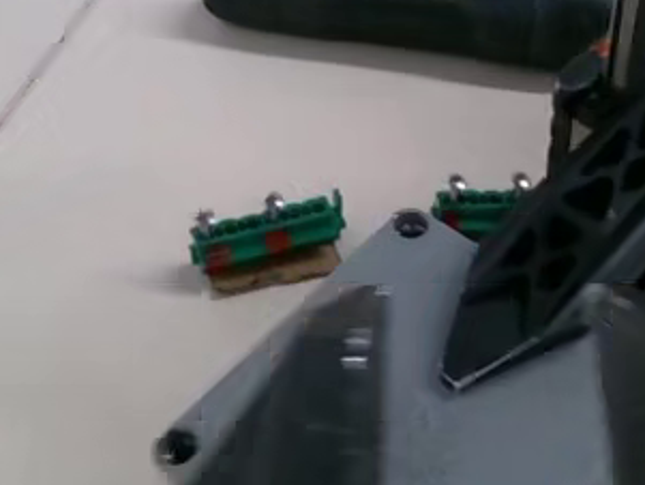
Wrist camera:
How far back from the lens is pixel column 463, row 316? In centimetres, please.
=> 15.7 centimetres
Tell me the distance between pixel column 577, row 138 and pixel column 9, row 271. In centimetres, please.
=> 18.1 centimetres
Quick one: depth of pixel column 639, row 239? In centimetres, please.
=> 16.3 centimetres
which one closer to camera, pixel column 577, row 138 or pixel column 9, row 271?
=> pixel column 577, row 138
Distance of pixel column 193, row 187 from the lens? In centimetres, please.
=> 30.1 centimetres
